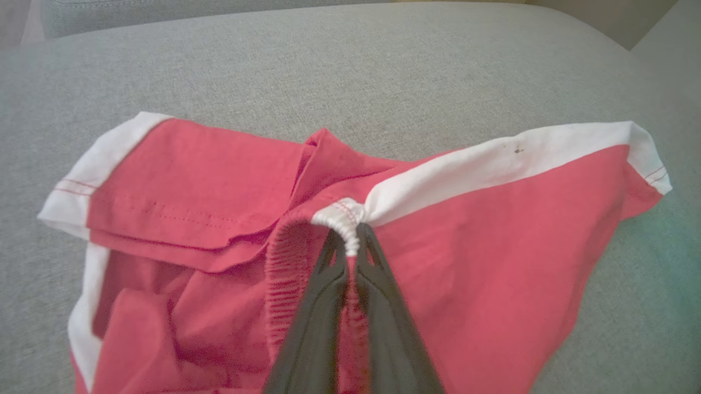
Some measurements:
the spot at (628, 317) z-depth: 16.3 centimetres
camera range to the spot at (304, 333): 6.2 centimetres
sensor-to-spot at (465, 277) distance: 12.2 centimetres
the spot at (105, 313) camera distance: 10.1 centimetres
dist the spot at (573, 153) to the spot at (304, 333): 19.2 centimetres
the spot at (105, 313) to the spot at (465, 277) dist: 15.2 centimetres
